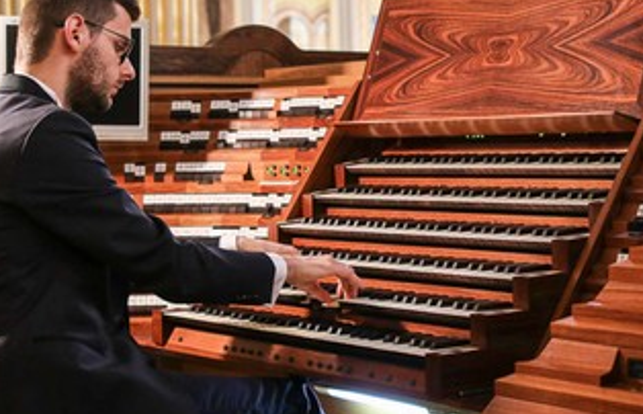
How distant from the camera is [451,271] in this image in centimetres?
298

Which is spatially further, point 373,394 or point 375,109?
point 375,109

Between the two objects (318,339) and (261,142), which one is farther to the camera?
(261,142)

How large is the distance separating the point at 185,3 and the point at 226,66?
3050 mm

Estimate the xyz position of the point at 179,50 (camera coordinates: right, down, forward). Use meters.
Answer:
(-0.49, -0.54, 4.73)

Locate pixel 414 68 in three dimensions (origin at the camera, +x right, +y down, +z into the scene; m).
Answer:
(0.25, -0.37, 3.62)

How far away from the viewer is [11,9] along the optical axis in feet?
30.2

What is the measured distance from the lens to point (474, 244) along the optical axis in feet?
10.1

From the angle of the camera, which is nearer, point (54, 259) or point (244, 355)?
point (54, 259)

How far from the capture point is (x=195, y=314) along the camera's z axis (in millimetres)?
3438

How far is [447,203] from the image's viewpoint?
326 cm

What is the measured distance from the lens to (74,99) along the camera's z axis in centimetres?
288

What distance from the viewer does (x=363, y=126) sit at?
143 inches

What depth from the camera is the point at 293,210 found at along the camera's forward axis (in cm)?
361

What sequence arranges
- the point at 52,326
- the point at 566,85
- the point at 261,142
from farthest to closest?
the point at 261,142 → the point at 566,85 → the point at 52,326

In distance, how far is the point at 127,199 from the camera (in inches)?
104

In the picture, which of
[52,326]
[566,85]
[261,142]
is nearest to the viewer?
[52,326]

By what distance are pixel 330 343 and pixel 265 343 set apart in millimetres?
265

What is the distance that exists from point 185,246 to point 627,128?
1034 mm

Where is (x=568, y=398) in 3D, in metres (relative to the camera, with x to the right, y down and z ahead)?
(0.44, 0.34, 2.38)

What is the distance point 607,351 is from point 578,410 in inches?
5.0

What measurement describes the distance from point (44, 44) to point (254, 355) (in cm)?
86

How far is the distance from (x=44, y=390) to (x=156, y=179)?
182 centimetres
